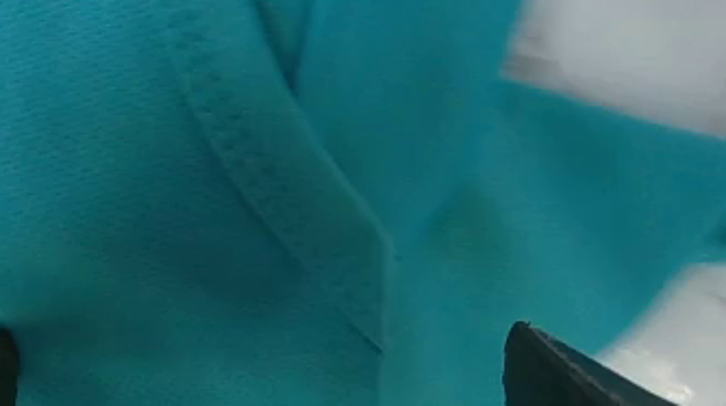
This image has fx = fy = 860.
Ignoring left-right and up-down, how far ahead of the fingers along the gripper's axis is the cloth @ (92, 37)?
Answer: Approx. 0.7 in.
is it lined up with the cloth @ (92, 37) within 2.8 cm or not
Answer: no
